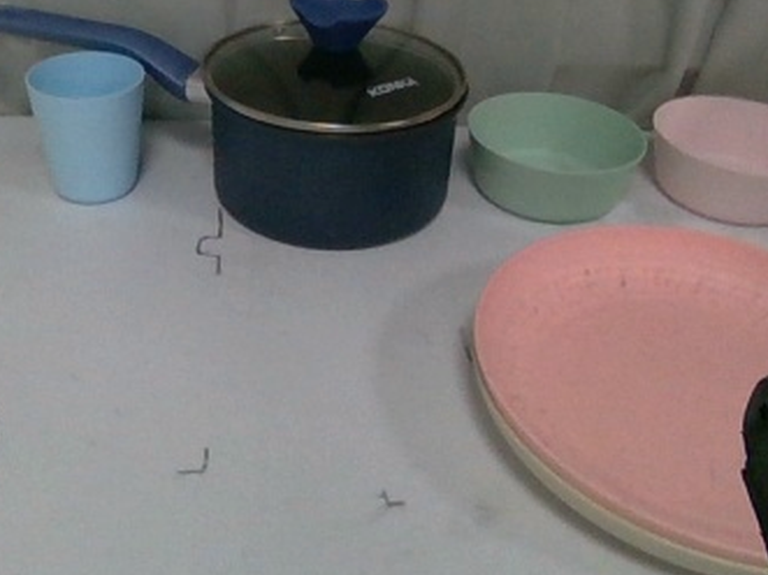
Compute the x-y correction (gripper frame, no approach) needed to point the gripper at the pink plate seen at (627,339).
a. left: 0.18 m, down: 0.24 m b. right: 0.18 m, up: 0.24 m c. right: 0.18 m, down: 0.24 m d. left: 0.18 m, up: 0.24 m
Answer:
c. right: 0.18 m, down: 0.24 m
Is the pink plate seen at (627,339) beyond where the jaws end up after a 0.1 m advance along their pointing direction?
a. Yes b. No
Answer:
a. Yes
